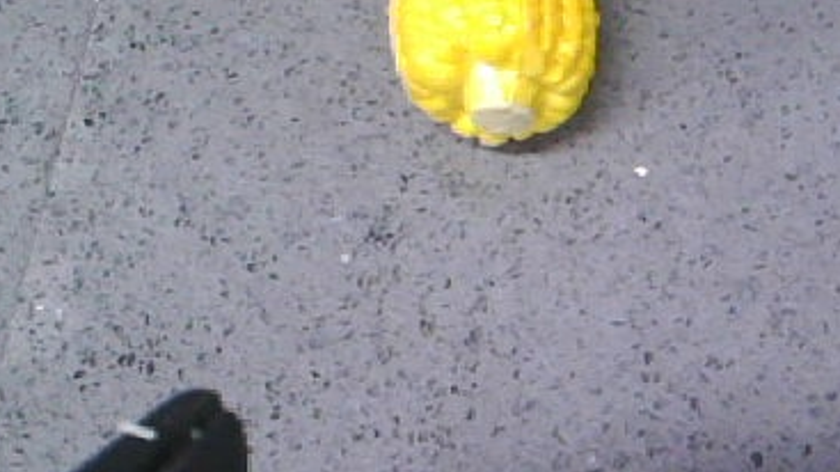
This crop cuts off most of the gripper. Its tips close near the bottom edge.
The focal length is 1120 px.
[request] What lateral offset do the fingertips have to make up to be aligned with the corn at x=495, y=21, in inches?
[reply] The off-center distance of the corn at x=495, y=21 from the gripper centerline is 1.0 in left.
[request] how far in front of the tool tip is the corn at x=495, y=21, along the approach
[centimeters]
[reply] The forward offset of the corn at x=495, y=21 from the gripper's fingertips along the gripper's pointing direction is 15.0 cm.
